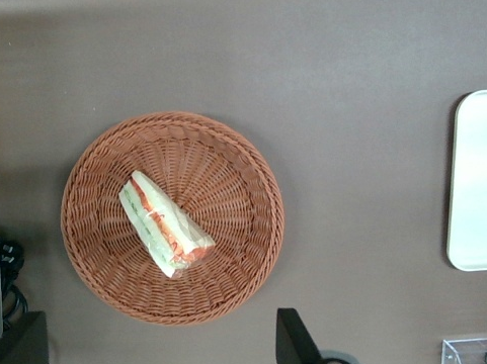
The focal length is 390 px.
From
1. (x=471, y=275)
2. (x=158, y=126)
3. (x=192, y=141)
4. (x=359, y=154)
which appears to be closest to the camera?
(x=158, y=126)

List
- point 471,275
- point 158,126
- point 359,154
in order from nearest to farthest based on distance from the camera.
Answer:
point 158,126 → point 359,154 → point 471,275

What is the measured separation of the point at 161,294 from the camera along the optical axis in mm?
565

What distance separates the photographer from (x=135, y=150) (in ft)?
1.73

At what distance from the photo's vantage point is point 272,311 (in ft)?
2.00

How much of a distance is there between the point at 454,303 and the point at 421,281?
0.218ft

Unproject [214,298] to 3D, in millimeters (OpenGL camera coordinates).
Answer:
(-41, -164, -555)

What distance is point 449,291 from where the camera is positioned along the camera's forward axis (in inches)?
24.65

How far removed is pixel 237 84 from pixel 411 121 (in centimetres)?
25.1

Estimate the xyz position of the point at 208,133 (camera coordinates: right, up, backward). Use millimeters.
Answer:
(-46, 61, -497)

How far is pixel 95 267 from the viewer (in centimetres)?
53.0

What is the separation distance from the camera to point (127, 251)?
0.56 metres

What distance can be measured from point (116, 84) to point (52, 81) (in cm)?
8.7

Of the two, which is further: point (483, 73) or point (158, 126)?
point (483, 73)

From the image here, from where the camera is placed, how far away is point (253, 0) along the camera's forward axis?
0.52m

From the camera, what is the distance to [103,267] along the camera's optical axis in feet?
1.77

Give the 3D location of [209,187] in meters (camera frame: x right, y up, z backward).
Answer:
(-0.049, -0.008, -0.546)

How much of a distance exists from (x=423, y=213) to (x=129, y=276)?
44.2 centimetres

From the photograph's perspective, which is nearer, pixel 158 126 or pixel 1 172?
pixel 158 126

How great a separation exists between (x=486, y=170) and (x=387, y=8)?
27.1 centimetres

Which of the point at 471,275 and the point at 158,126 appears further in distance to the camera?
the point at 471,275

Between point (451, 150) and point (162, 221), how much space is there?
0.42 metres

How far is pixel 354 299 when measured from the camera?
24.25 inches
